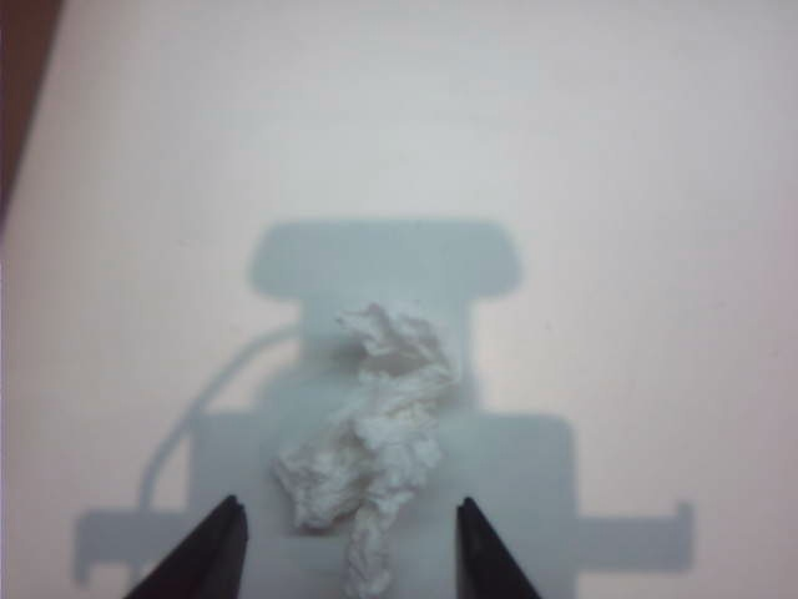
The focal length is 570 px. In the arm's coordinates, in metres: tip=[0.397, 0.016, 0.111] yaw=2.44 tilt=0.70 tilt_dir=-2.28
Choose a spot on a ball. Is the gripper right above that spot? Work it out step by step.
Ball: pixel (375, 431)
Where the gripper would land: (377, 459)
Gap right in the picture ≈ -0.001 m
Gap up in the picture ≈ 0.009 m
Picture right, in the arm's axes = (cos(yaw), sin(yaw)) = (cos(2.44), sin(2.44)) = (-0.764, 0.645)
Picture up, in the arm's axes = (-sin(yaw), cos(yaw)) = (-0.645, -0.764)
Move = gap right × picture right + gap up × picture up = -0.001 × (-0.764, 0.645) + 0.009 × (-0.645, -0.764) = (-0.005, -0.008) m
New position = tip + move = (0.397, 0.016) + (-0.005, -0.008) = (0.392, 0.008) m
Distance to move = √((-0.005)² + (-0.008)²) = 0.009 m
Lined up (within 0.02 m)? 0.009 < 0.02, so yes
